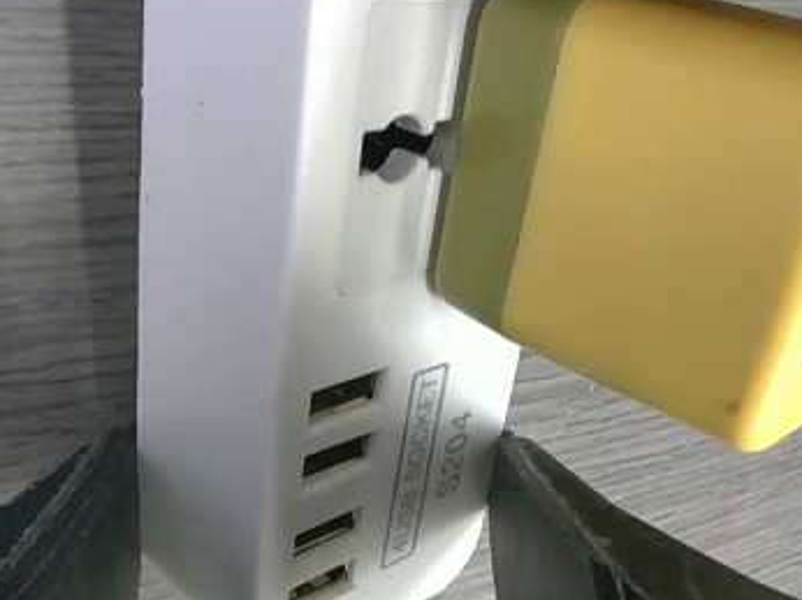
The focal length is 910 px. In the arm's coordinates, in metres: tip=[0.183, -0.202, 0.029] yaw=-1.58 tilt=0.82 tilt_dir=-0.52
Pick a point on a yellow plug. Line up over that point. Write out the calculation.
Yellow plug: at (682, 239)
Spot straight below the gripper: (315, 459)
Gap right in the picture ~ 0.005 m
Gap up in the picture ~ 0.040 m
Picture right, in the arm's axes = (cos(yaw), sin(yaw)) = (cos(-1.58), sin(-1.58)) = (-0.009, -1.000)
Picture up, in the arm's axes = (-sin(yaw), cos(yaw)) = (1.000, -0.009)
Move = gap right * picture right + gap up * picture up = 0.005 * (-0.009, -1.000) + 0.040 * (1.000, -0.009) = (0.040, -0.005) m
New position = tip + move = (0.183, -0.202) + (0.040, -0.005) = (0.223, -0.207) m
Length of the move = sqrt(0.040**2 + (-0.005)**2) = 0.040 m
Lined up before moving (within 0.02 m)? 0.040 >= 0.02, so no
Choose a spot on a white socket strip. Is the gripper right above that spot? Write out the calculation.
White socket strip: at (242, 135)
Spot straight below the gripper: (315, 459)
Gap right in the picture ~ -0.026 m
Gap up in the picture ~ 0.050 m
Picture right, in the arm's axes = (cos(yaw), sin(yaw)) = (cos(-1.58), sin(-1.58)) = (-0.009, -1.000)
Picture up, in the arm's axes = (-sin(yaw), cos(yaw)) = (1.000, -0.009)
Move = gap right * picture right + gap up * picture up = -0.026 * (-0.009, -1.000) + 0.050 * (1.000, -0.009) = (0.050, 0.026) m
New position = tip + move = (0.183, -0.202) + (0.050, 0.026) = (0.233, -0.176) m
Length of the move = sqrt(0.050**2 + 0.026**2) = 0.056 m
Lined up (within 0.02 m)? 0.056 >= 0.02, so no
